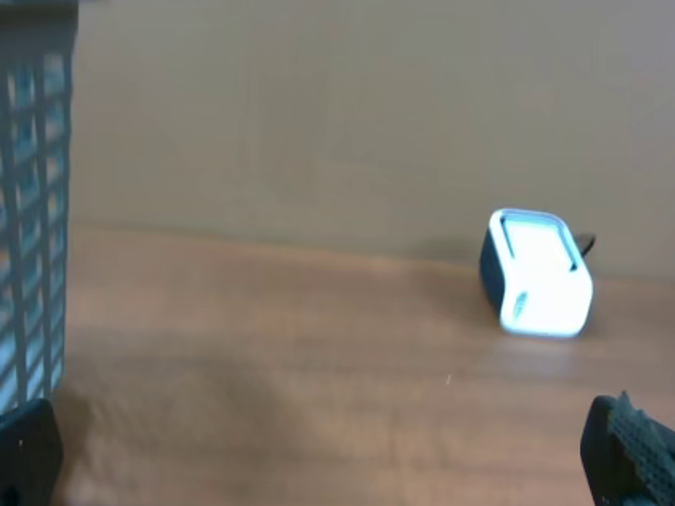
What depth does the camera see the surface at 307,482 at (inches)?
13.4 in
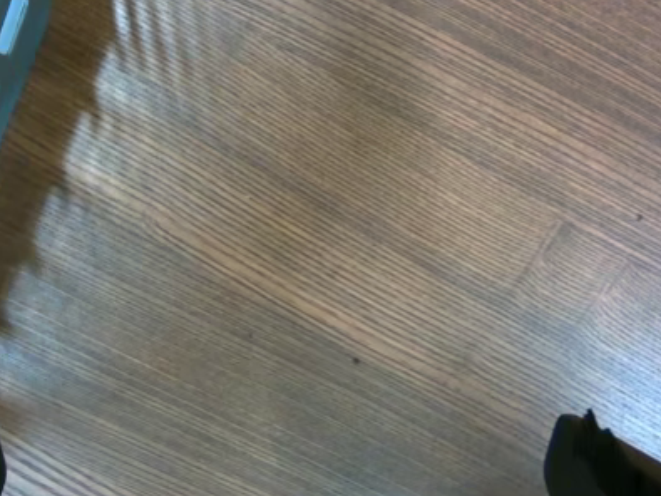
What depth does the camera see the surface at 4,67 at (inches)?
7.3 in
